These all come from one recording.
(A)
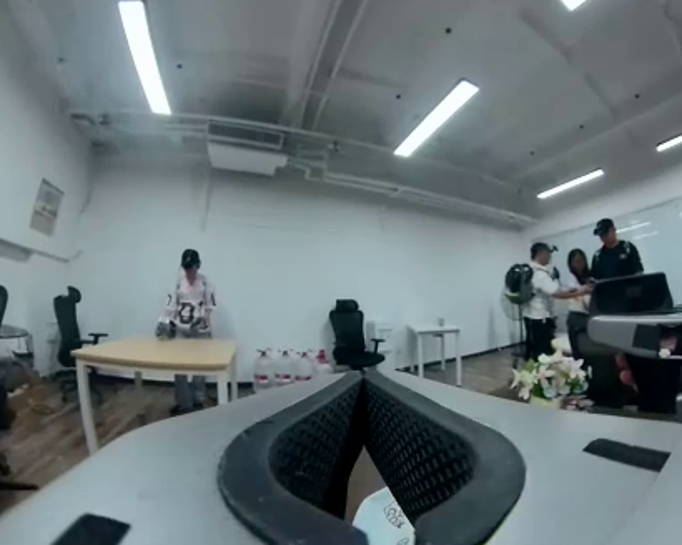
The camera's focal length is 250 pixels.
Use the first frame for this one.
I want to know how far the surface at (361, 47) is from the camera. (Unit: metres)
2.04 m.
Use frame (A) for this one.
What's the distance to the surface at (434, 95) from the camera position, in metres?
2.69 m.
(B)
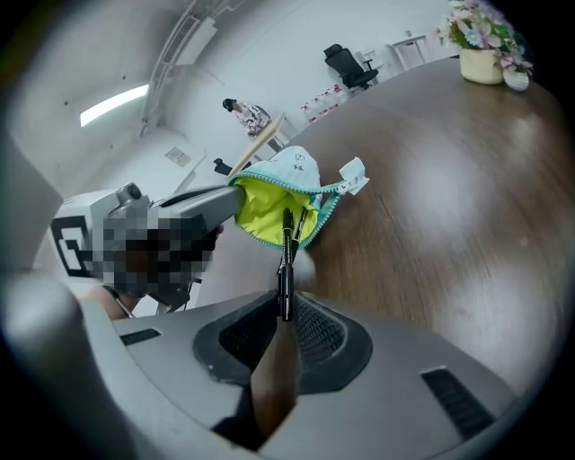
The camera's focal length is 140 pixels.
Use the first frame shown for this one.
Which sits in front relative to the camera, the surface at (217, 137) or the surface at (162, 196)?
The surface at (217, 137).
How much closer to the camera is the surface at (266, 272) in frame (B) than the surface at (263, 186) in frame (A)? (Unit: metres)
3.25 m.
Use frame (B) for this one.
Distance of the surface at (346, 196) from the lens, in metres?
0.19 m.
